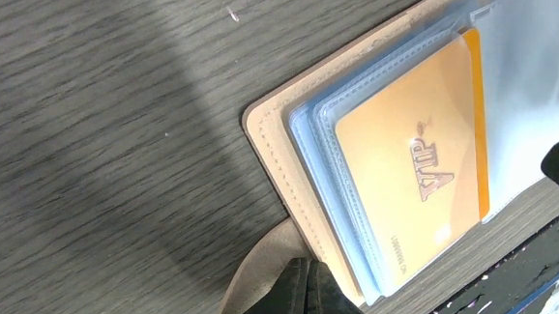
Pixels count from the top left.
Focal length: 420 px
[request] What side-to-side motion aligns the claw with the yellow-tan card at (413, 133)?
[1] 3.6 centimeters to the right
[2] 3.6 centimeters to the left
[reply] 1
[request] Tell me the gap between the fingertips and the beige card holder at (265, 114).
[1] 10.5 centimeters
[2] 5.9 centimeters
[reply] 2
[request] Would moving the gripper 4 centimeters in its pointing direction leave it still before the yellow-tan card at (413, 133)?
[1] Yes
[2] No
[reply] 2
